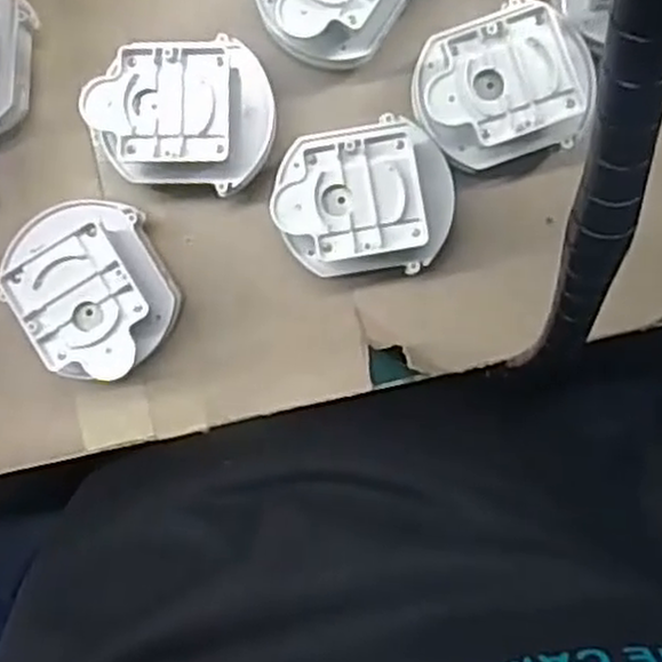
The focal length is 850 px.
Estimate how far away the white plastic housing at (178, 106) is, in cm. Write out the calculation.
Edge pixels: (80, 116), (276, 116)
True size ≈ 8.0 cm
Apparent size = 276 - 80 = 196 px
Depth = focal length · true size / apparent size = 850 · 8.0 / 196 = 34.7 cm
